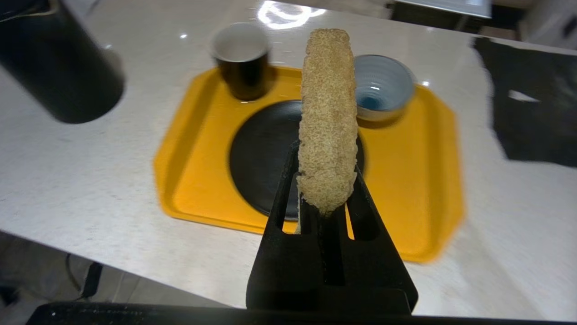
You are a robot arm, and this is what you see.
Relative to the camera, the surface at 80,165 sits at a depth of four hundred thirty-six millimetres.
The camera's distance to the surface at 533,29 comes out to one thousand five hundred forty millimetres.
Between the surface at 206,251 and the surface at 269,103, the one that lies farther from the camera is the surface at 269,103.
Measured from the camera, the closer of the surface at 263,101 and the surface at 456,276 is the surface at 456,276.
Relative to the camera, the surface at 554,87 sits at a depth of five hundred three millimetres.
